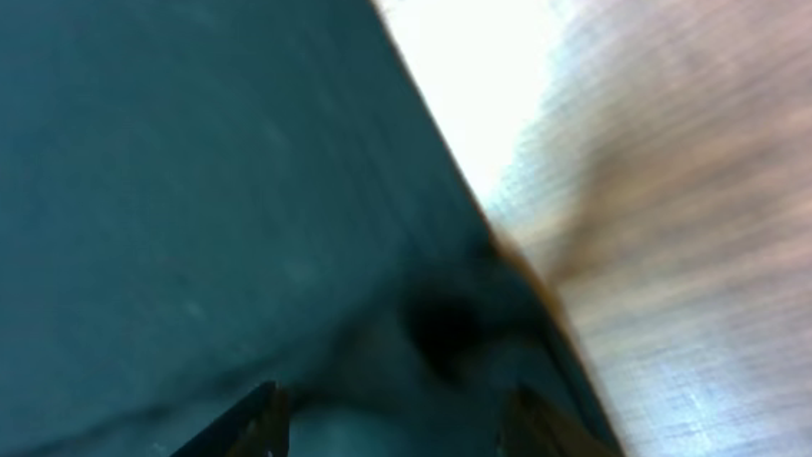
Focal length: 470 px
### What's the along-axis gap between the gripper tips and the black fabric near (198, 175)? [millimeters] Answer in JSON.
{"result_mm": 69}

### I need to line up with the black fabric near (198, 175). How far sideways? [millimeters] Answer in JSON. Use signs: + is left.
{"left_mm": 62}

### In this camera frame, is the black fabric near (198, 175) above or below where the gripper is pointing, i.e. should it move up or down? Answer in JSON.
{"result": "up"}

